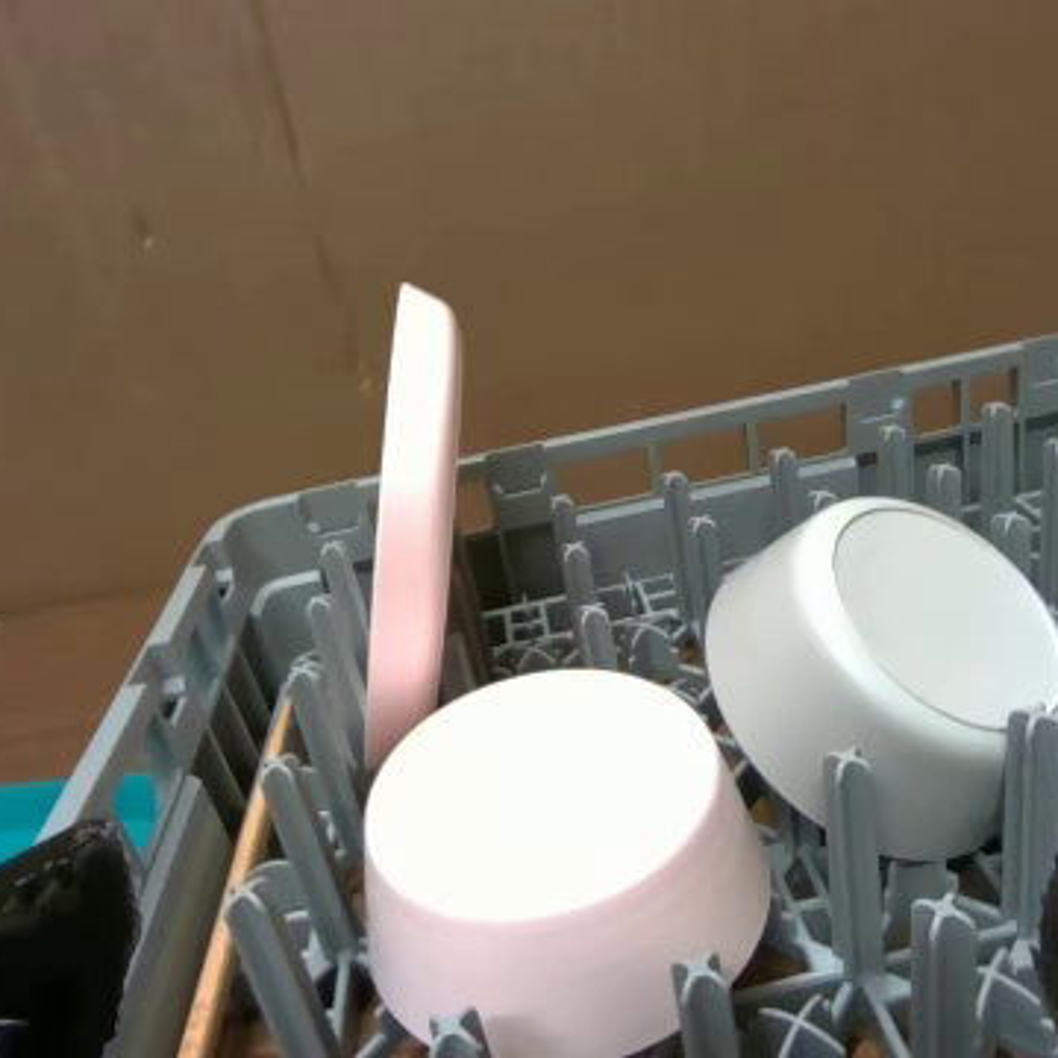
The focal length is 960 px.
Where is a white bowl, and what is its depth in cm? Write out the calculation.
Location: (883, 642)
Edges: (739, 570), (1002, 752)
Apparent size = √((1002 - 739)² + (752 - 570)²) = 320 px
Actual size ≈ 9.4 cm
Depth = focal length × actual size / apparent size = 960 × 9.4 / 320 = 28.2 cm
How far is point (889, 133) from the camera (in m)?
0.52
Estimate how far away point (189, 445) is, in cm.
60.5
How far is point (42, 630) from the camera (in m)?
0.62
